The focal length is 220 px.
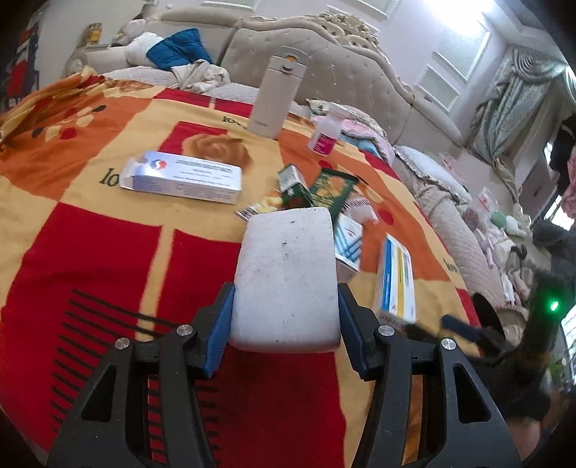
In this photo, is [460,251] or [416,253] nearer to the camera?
[416,253]

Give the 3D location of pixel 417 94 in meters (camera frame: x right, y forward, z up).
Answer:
(1.175, 1.403, 1.250)

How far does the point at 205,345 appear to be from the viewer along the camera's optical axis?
0.070 m

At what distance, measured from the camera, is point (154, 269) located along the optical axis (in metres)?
0.136

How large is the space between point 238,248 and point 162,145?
188 mm

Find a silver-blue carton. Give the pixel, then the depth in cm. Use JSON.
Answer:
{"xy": [183, 178], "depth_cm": 19.1}

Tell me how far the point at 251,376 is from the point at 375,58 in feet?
6.261

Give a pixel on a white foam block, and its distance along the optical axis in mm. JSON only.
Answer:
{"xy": [288, 273], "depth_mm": 112}

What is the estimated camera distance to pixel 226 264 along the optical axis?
0.545ft

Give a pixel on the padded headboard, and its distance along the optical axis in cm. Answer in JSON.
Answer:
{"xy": [353, 79], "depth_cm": 122.4}

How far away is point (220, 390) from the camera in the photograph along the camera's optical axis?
3.94 inches

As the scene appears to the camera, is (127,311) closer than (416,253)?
Yes

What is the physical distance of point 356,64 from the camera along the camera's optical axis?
1166 millimetres

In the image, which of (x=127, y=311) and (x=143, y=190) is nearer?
(x=127, y=311)

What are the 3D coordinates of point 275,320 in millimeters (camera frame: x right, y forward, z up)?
(-4, 97, -39)

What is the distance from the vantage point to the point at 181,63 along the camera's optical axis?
3.354ft

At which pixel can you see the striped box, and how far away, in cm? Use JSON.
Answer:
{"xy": [394, 281], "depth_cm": 19.7}

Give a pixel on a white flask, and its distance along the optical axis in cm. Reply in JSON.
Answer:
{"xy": [277, 97], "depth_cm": 32.1}

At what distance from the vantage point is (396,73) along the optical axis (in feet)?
4.366

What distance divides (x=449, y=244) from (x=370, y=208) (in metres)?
0.932

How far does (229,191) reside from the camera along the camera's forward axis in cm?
20.8

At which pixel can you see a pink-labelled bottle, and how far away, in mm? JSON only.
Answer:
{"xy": [325, 131], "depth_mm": 381}

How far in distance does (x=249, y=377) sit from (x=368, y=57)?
1883 mm
